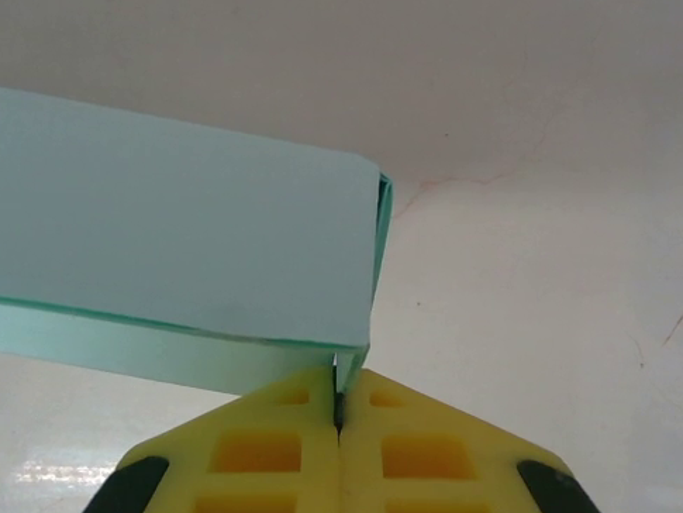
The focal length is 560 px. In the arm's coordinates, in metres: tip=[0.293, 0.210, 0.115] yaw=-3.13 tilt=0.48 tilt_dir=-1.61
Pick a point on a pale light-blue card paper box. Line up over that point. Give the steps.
Pale light-blue card paper box: pixel (62, 230)
Going straight down, the gripper lands at: (332, 301)
Error right in the image ≈ -0.040 m
Error up in the image ≈ 0.029 m
Image right, in the arm's axes = (cos(yaw), sin(yaw)) = (cos(-3.13), sin(-3.13)) = (-1.000, -0.012)
Image up, in the arm's axes = (-sin(yaw), cos(yaw)) = (0.012, -1.000)
Move = error right × image right + error up × image up = -0.040 × (-1.000, -0.012) + 0.029 × (0.012, -1.000) = (0.040, -0.029) m
Goal = tip + move = (0.293, 0.210) + (0.040, -0.029) = (0.333, 0.181) m
Distance to move = √(0.040² + (-0.029)²) = 0.049 m
Lined up already (within 0.02 m)? 0.049 ≥ 0.02, so no
